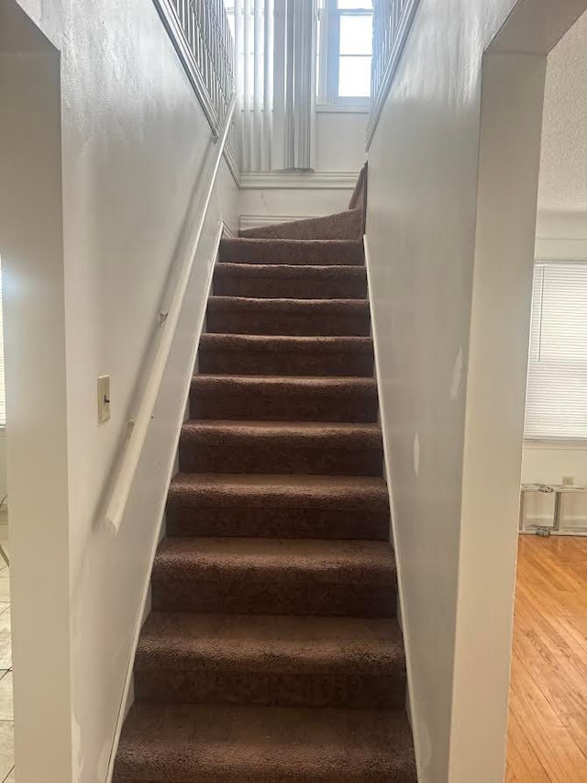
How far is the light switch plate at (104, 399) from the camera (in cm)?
131.0
